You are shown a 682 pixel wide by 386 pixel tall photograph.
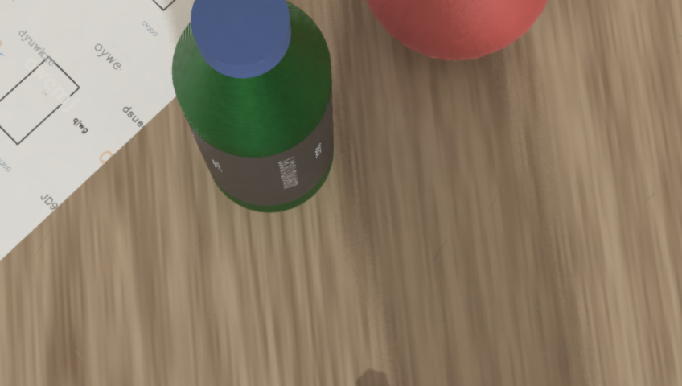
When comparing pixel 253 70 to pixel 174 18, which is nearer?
pixel 253 70

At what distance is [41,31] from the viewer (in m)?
0.555

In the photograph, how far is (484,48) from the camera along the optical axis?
50.9 cm

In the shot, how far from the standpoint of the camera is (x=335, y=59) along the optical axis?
0.552 metres

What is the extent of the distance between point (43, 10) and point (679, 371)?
0.313 meters

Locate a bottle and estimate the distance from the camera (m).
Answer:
(257,100), 0.408 m

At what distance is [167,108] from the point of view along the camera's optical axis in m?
0.548

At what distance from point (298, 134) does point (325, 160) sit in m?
0.075

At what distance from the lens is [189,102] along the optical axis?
42.4 cm

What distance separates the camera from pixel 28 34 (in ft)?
1.820

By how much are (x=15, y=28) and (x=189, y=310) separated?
147 millimetres

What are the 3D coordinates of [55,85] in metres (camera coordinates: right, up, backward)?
(-0.124, 0.047, -0.550)

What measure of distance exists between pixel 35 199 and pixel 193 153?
70 mm

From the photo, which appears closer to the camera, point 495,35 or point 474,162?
point 495,35

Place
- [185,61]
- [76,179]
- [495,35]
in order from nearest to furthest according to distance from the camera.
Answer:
[185,61], [495,35], [76,179]

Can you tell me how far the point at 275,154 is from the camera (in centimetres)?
44.3

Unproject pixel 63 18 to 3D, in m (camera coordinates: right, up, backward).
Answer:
(-0.122, 0.076, -0.556)

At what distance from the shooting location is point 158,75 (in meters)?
0.551
